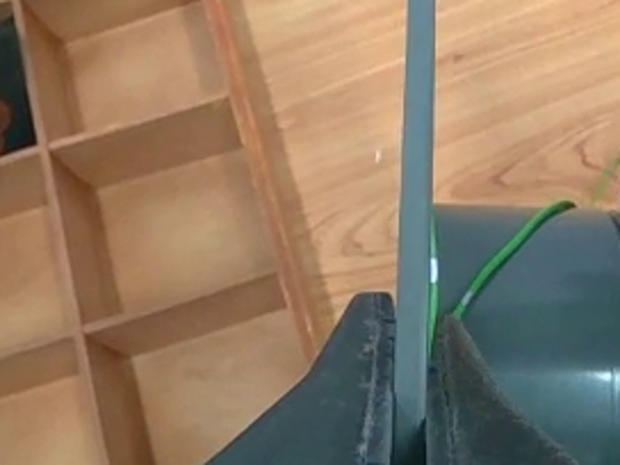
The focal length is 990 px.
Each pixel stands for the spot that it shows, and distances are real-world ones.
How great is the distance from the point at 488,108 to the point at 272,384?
0.162m

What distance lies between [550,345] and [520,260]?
0.016m

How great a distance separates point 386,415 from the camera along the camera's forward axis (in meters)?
0.099

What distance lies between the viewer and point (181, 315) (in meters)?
0.417

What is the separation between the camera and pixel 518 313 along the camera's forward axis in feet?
0.525

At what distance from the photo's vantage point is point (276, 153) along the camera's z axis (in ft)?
1.534

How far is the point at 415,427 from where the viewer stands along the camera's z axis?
97 mm

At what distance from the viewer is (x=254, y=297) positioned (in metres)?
0.420

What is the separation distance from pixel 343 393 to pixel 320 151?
1.197 ft

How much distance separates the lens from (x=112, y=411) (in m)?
0.403

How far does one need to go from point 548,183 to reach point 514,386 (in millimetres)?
299

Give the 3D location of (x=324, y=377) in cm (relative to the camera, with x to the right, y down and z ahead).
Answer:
(0.2, 1.6, 11.1)

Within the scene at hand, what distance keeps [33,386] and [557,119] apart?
26.3 centimetres

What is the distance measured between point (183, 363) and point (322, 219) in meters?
0.088

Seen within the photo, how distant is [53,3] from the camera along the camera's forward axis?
1.563ft

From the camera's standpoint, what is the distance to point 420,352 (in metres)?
0.109

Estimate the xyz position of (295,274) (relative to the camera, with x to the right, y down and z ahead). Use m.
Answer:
(-0.004, 0.017, 0.396)

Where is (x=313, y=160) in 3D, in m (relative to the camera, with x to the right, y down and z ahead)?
(0.003, -0.034, 0.464)
